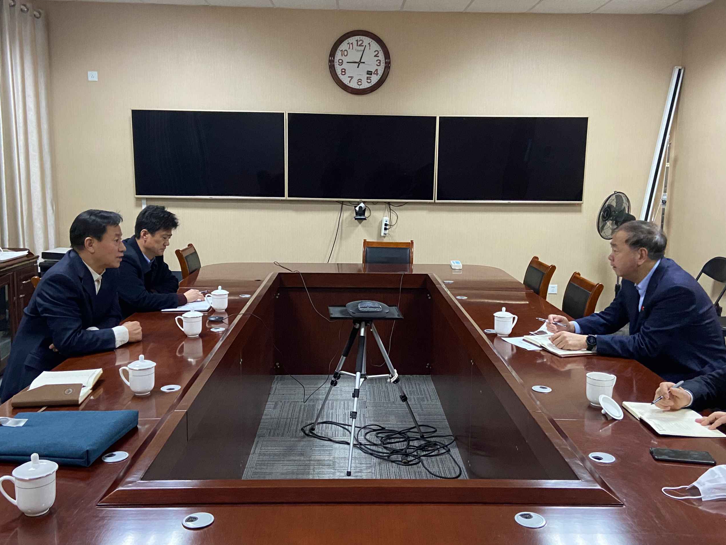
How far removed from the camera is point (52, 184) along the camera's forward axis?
5.39 metres

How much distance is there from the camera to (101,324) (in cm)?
257

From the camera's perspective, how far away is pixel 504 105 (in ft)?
17.9

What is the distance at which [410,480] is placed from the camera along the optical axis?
3.85 ft

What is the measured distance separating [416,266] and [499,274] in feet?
1.96

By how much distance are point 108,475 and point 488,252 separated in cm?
476

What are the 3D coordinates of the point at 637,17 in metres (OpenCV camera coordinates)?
(2.45, -2.28, 5.35)

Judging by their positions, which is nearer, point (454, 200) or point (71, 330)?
point (71, 330)

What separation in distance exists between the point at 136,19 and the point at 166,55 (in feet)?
1.26

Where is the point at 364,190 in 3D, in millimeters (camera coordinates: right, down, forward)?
(10, -750, 5538)

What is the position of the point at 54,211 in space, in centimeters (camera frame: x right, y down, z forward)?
(-275, -54, 541)

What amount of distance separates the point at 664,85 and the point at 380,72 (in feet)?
8.54

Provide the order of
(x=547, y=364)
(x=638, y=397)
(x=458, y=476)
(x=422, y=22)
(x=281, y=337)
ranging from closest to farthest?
(x=638, y=397) → (x=547, y=364) → (x=458, y=476) → (x=281, y=337) → (x=422, y=22)

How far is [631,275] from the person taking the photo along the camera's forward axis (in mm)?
2509

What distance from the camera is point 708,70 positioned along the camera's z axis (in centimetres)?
502

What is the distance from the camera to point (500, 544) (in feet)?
3.53

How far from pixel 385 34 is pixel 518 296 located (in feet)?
9.90

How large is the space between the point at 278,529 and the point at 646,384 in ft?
4.57

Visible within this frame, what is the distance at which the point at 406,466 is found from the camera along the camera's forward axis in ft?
9.20

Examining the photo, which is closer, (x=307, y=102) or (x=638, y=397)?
(x=638, y=397)

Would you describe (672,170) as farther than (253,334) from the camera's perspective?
Yes

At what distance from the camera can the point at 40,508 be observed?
113 cm

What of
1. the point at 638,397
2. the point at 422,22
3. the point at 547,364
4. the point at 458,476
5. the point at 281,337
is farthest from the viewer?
the point at 422,22
